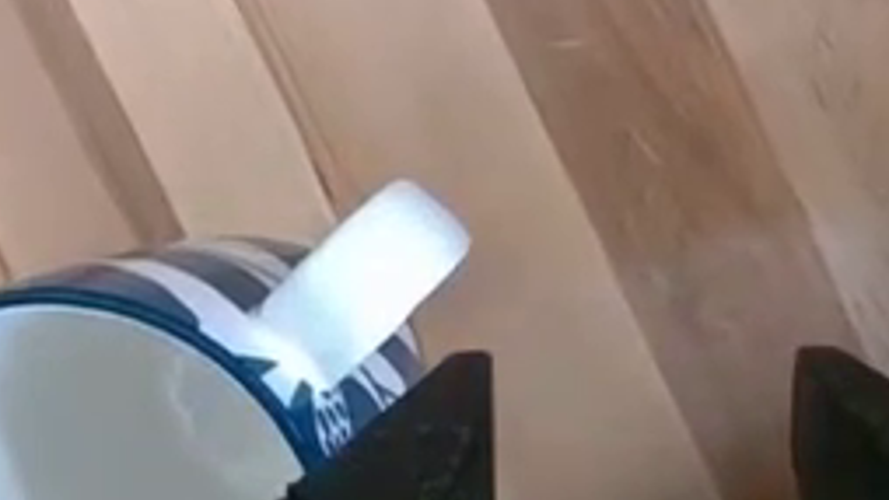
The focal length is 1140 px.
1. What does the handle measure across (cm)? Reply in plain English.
My estimate is 1.7 cm.
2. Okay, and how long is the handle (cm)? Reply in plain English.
3.2 cm.
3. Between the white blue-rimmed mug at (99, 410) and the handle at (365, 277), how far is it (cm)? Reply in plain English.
approx 10.1 cm
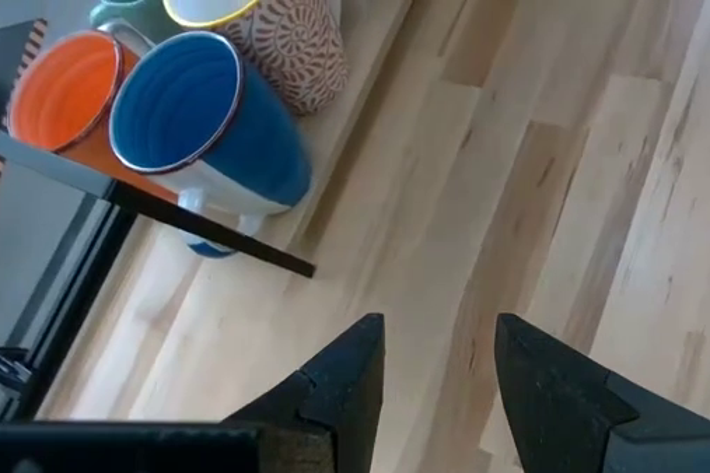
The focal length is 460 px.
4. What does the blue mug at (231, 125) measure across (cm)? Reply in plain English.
My estimate is 7.7 cm.
